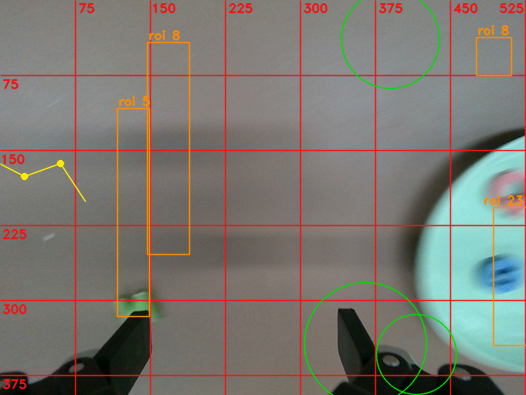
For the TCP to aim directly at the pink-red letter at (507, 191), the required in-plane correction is 202 millimeters right and 56 millimeters up.
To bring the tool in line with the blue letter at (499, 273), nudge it right.
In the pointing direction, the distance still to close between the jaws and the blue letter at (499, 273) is 92 millimeters.
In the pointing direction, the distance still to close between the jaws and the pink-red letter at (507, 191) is 88 millimeters.
